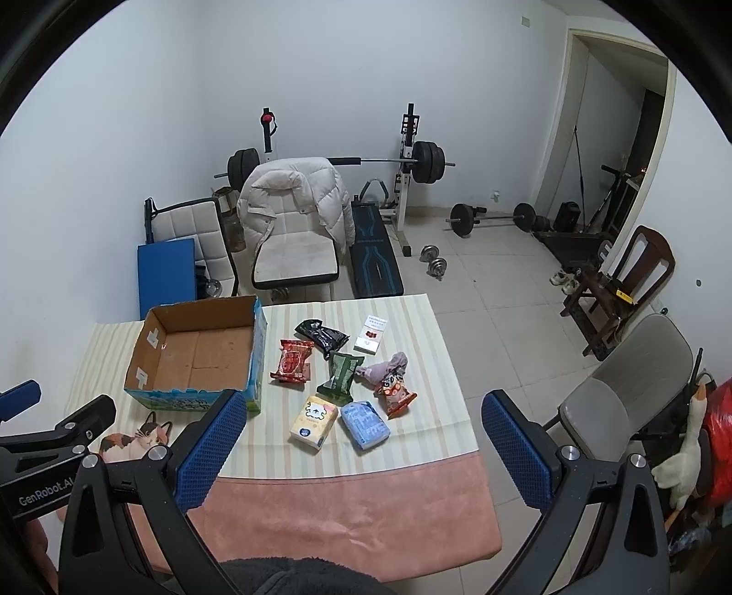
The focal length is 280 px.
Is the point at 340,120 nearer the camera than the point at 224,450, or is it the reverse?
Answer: the point at 224,450
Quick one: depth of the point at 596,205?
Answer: ~2.50 m
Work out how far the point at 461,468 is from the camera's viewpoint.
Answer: ~0.57 m
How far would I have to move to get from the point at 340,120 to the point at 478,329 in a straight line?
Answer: ~1.78 m
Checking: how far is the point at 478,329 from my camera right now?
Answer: ~1.72 m
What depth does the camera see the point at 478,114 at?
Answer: ~1.77 m
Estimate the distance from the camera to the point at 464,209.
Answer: ~2.18 m
